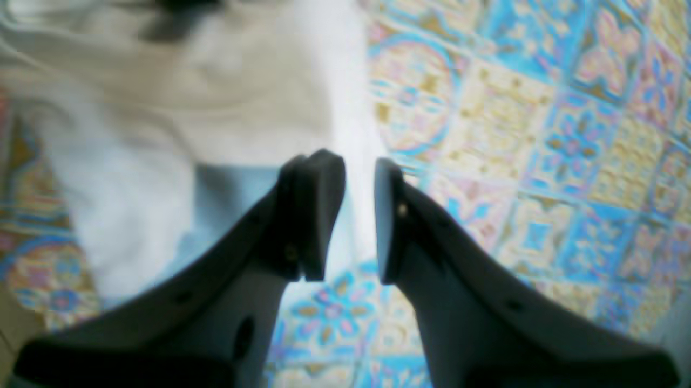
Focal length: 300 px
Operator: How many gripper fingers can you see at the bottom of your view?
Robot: I can see two gripper fingers.
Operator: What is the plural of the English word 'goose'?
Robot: The plural of 'goose' is 'geese'.
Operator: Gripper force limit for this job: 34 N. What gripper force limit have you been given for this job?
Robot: The gripper force limit is 34 N.
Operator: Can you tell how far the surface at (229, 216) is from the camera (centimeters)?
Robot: 20.0 cm
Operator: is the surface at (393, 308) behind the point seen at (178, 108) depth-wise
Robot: yes
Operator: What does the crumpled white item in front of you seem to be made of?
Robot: It seems to be made of soft fabric.
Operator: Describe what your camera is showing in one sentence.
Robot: A blurry view past my two dark gripper fingers shows crumpled white and pale blue material lying on a surface with a colourful patterned-tile design.
